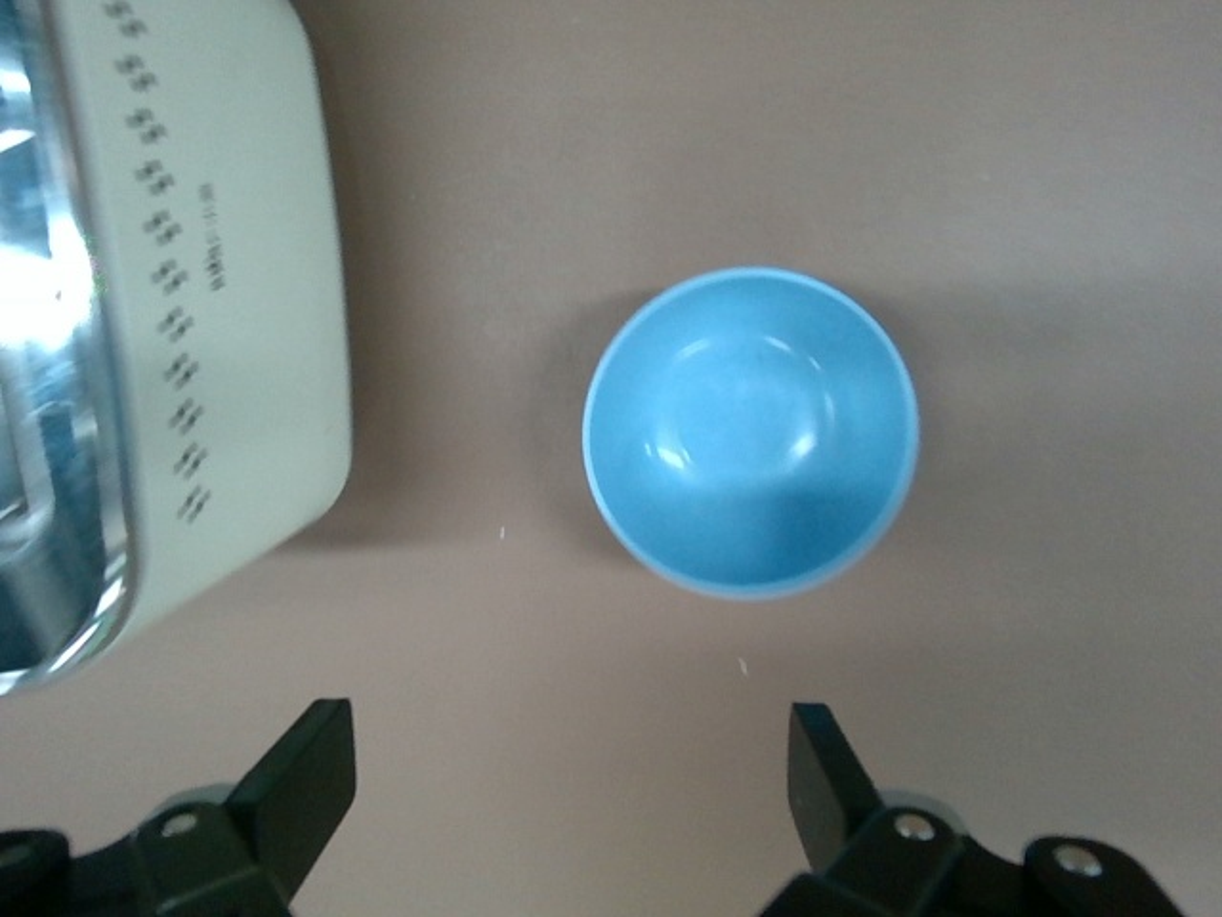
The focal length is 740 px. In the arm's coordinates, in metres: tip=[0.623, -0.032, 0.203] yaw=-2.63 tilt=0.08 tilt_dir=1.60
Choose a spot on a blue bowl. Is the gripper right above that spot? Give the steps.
Blue bowl: pixel (749, 434)
Going straight down, the gripper lands at: (612, 527)
Offset right in the image ~ 0.064 m
Offset up in the image ~ 0.047 m
Image right, in the arm's axes = (cos(yaw), sin(yaw)) = (cos(-2.63), sin(-2.63)) = (-0.872, -0.490)
Image up, in the arm's axes = (-sin(yaw), cos(yaw)) = (0.490, -0.872)
Move = offset right * image right + offset up * image up = 0.064 * (-0.872, -0.490) + 0.047 * (0.490, -0.872) = (-0.033, -0.072) m
Goal = tip + move = (0.623, -0.032) + (-0.033, -0.072) = (0.590, -0.104) m
Length of the move = sqrt((-0.033)**2 + (-0.072)**2) = 0.079 m
Lined up (within 0.02 m)? 0.079 >= 0.02, so no
